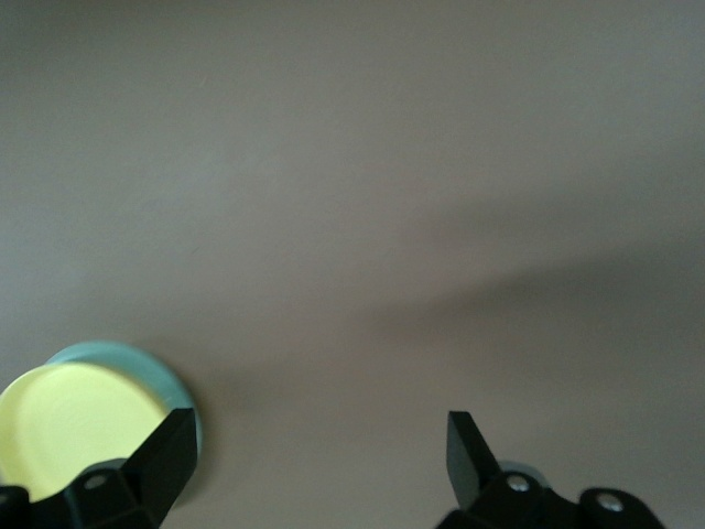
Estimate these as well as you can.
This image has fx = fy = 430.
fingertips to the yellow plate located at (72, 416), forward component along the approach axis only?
24.7 centimeters
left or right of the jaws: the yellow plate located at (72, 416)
left
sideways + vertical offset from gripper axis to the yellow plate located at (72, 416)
left by 26.9 centimeters / down by 11.8 centimeters
